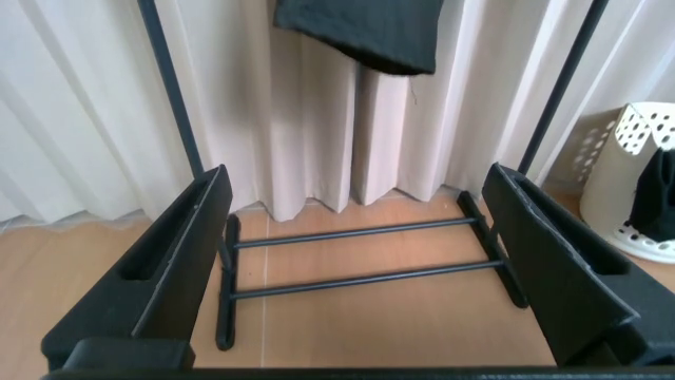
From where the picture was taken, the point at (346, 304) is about 912 millimeters away.
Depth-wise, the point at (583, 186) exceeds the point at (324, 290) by 265 millimeters.
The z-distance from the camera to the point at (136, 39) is 762 millimeters.
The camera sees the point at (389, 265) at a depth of 1003 millimeters.
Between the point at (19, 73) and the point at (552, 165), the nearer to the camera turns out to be the point at (19, 73).
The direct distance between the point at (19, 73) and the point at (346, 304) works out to 968 millimeters.
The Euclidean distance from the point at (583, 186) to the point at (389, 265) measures 789 millimeters.
